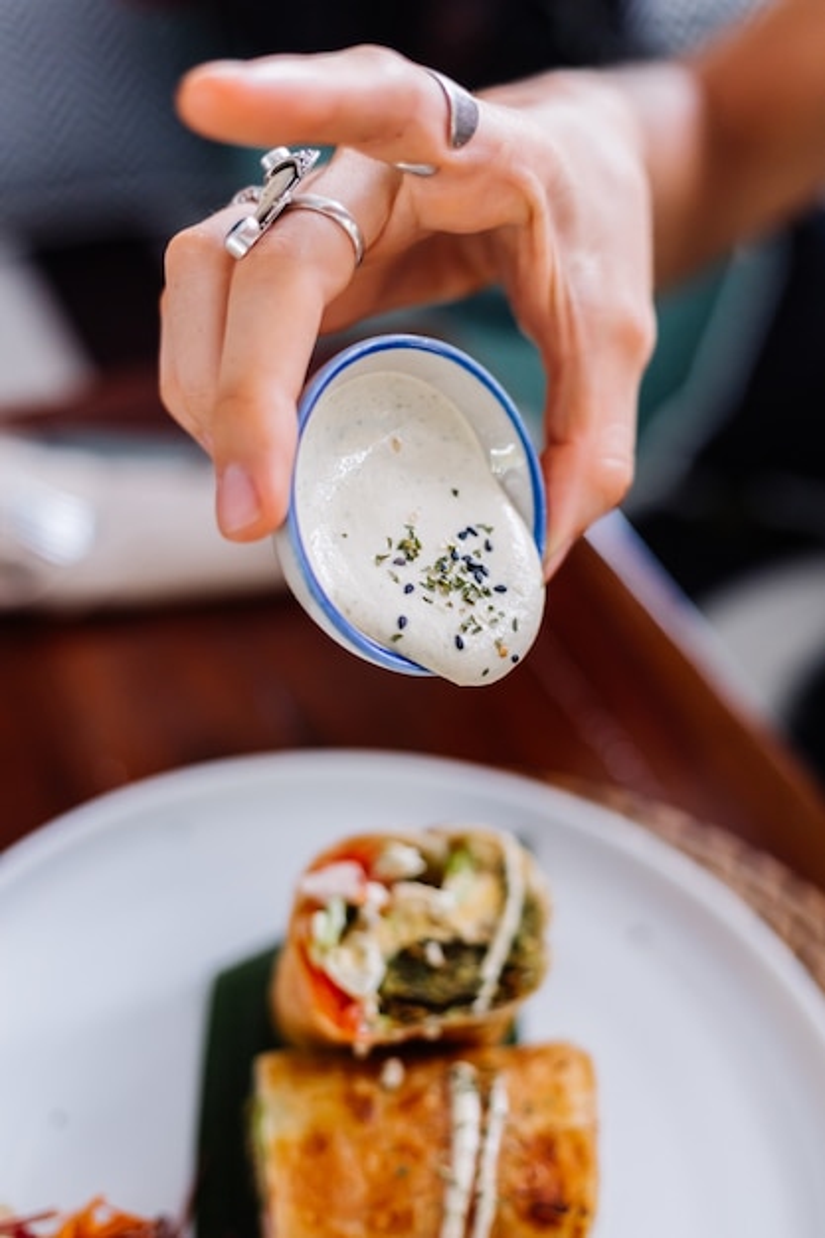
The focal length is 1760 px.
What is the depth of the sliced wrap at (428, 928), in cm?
47.8
